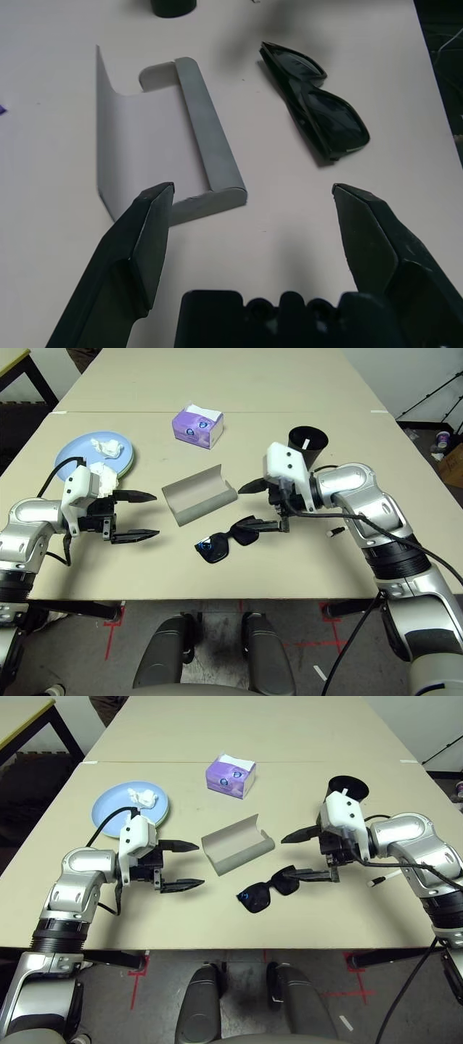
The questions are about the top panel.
Checking point (x=176, y=123) against point (x=43, y=92), the farther from the camera turns out to be point (x=43, y=92).
The z-distance from the camera to the case at (x=144, y=137) is 242 mm.
The distance of point (x=43, y=92) from point (x=423, y=162) is about 355 mm.
The range from the camera to point (x=99, y=156) is 168 mm.
